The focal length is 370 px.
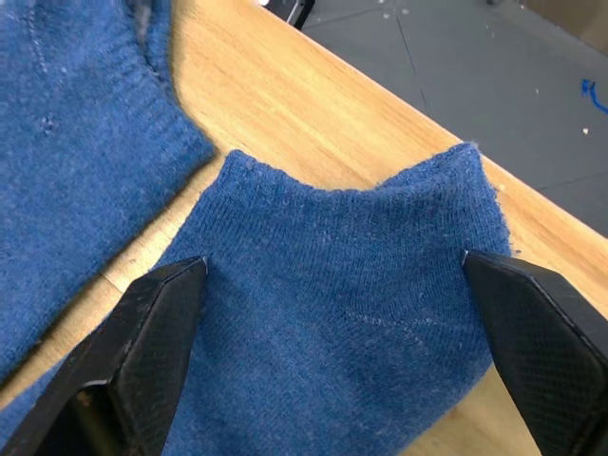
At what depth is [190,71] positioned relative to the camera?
0.430ft

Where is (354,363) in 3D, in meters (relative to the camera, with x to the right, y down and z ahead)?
(0.014, 0.037, 0.101)

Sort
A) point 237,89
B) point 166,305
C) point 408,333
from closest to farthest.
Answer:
point 166,305 < point 408,333 < point 237,89

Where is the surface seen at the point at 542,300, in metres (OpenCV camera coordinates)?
(0.044, 0.014, 0.068)

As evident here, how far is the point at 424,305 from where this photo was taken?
0.331 feet

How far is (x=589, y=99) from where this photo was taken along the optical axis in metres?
0.855

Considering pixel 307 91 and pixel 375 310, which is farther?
pixel 307 91

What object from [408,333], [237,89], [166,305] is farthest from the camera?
[237,89]

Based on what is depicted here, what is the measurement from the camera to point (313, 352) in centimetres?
10.2

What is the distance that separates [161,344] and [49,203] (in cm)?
7.2

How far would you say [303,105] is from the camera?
0.432ft

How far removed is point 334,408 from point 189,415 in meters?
0.039

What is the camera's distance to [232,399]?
3.90 inches

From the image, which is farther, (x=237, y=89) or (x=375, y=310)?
(x=237, y=89)

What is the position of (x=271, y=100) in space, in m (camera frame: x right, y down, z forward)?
(-0.012, -0.045, 0.131)

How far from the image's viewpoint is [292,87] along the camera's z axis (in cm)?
13.3

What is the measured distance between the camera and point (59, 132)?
0.117m

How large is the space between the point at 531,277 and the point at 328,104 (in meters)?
0.088

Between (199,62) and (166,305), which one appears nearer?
(166,305)

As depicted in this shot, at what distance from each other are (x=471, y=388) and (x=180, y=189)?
0.347ft

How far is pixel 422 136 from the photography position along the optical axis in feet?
0.422

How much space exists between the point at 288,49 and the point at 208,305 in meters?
0.097

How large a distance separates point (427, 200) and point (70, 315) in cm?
11.1
